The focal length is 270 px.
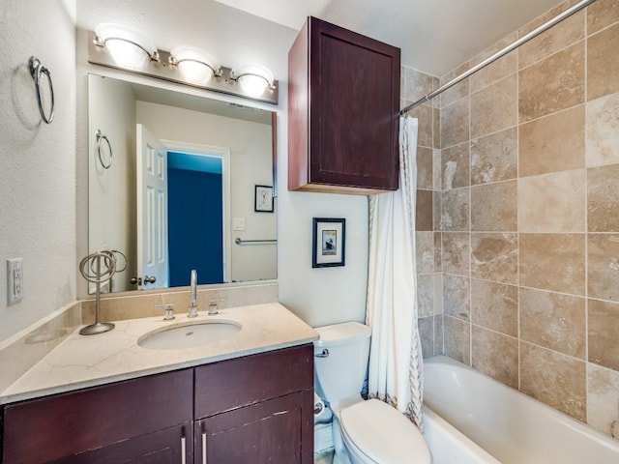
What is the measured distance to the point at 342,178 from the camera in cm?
134

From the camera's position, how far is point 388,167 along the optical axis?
1.44m

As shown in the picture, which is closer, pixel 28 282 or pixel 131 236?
pixel 28 282

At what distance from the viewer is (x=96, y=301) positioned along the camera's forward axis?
1130 mm

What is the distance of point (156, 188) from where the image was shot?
1.32 meters

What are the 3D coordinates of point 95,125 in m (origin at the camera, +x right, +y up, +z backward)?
(-0.97, 0.48, -1.22)

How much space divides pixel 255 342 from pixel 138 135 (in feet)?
3.63

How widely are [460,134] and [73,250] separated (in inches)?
91.6

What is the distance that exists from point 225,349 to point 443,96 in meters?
2.20

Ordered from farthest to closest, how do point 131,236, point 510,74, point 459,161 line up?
point 459,161 > point 510,74 > point 131,236

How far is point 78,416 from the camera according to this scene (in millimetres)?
750

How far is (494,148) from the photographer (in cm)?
168

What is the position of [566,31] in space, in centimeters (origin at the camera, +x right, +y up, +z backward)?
(129, 101, -136)

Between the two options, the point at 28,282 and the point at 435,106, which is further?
the point at 435,106

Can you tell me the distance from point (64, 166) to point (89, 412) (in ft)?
3.01

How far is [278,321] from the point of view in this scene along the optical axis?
1.25m

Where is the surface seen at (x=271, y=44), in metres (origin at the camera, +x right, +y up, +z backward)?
(-0.22, 1.06, -1.54)

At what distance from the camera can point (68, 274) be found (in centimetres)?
112

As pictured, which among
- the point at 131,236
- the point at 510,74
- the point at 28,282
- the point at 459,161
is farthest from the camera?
the point at 459,161

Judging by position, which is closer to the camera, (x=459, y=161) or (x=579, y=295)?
(x=579, y=295)

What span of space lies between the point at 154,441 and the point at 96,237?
0.87m

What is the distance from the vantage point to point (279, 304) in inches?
59.3

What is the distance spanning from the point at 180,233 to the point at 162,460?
898 millimetres
